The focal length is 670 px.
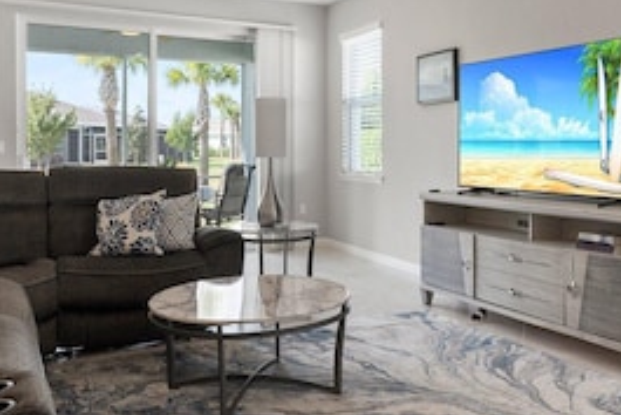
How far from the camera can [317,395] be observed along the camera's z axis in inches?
115

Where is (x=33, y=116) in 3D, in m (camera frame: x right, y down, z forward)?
(-2.37, -0.82, 6.14)

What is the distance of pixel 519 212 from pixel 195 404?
203 cm

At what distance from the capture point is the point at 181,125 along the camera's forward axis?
6721 mm

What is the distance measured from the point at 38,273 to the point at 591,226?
2869mm

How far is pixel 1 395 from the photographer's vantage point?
1813 millimetres

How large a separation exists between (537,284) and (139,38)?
4562mm

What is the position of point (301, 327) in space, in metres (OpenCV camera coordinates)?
(-0.02, 0.45, 2.62)

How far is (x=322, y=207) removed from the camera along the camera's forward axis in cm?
716

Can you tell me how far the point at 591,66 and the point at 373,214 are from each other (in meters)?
3.14

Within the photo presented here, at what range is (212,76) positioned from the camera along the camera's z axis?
6872 millimetres

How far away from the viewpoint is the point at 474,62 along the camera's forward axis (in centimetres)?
439

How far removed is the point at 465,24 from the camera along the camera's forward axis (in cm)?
478

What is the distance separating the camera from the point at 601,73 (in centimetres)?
324

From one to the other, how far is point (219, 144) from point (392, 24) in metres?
2.26

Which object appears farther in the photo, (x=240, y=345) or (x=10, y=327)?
(x=240, y=345)

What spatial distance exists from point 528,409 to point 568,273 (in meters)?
0.85

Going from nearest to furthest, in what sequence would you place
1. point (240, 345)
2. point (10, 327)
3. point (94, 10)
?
point (10, 327), point (240, 345), point (94, 10)

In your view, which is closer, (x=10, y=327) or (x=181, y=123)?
(x=10, y=327)

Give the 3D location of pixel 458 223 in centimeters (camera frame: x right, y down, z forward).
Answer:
(102, 10, 450)

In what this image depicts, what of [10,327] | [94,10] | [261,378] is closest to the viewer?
[10,327]

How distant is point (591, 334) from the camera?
10.4ft
